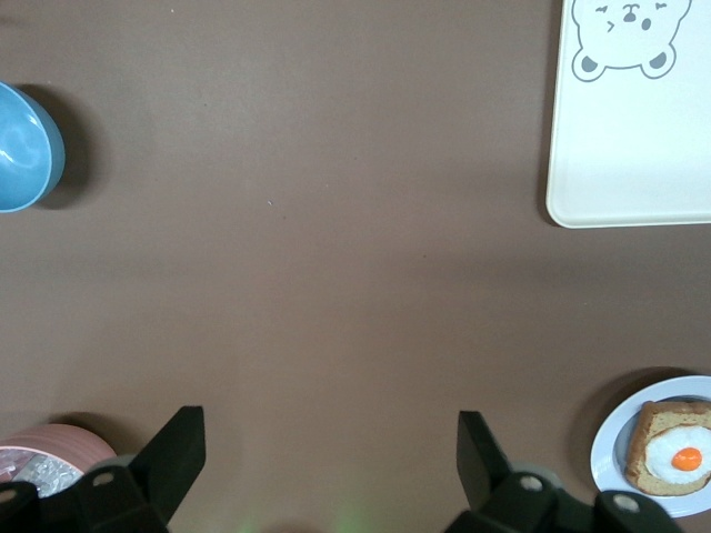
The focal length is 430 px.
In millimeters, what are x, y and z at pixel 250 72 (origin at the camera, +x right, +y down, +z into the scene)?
(-115, -210, 453)

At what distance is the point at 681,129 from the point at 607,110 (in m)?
0.085

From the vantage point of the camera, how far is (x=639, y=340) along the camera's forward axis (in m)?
0.537

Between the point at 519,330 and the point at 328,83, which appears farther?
the point at 519,330

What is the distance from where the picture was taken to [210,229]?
50.5 cm

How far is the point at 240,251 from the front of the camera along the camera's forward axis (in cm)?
51.2

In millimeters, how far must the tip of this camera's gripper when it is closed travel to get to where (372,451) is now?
471

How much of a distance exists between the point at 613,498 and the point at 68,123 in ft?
1.886

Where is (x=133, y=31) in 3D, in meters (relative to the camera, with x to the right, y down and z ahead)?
(-0.234, -0.249, 0.443)

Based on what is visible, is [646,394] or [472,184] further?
[646,394]

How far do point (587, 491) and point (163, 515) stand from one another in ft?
2.183

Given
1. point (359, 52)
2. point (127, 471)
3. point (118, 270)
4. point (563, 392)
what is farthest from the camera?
point (563, 392)

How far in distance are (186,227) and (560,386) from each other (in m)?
0.512

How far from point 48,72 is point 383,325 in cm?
46.6

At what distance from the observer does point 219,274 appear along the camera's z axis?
522 millimetres

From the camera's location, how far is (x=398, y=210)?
1.621ft

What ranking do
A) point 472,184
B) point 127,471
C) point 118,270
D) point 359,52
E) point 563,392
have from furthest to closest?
point 563,392 > point 118,270 > point 472,184 > point 359,52 > point 127,471

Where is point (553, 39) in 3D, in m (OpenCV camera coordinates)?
(0.200, -0.238, 0.438)

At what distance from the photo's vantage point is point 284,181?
48.7cm

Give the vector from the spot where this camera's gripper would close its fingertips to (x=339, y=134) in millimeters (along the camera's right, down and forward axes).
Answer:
(-11, -211, 306)

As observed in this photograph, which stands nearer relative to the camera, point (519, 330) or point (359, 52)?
point (359, 52)

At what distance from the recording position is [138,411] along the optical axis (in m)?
0.583

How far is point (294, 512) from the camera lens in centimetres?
63.1

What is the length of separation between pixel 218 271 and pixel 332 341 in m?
0.165

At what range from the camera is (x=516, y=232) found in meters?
0.499

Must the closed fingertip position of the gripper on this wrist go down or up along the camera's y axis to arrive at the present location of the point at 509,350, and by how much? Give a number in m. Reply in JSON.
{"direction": "down", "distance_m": 0.038}

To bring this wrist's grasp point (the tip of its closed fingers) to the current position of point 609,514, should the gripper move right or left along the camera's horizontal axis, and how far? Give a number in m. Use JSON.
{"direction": "right", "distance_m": 0.065}
